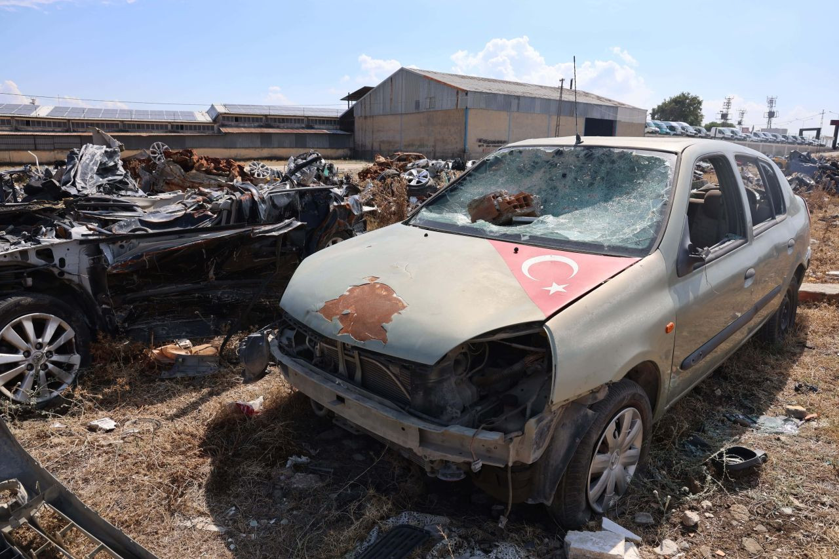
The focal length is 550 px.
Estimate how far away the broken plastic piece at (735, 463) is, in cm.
310.2
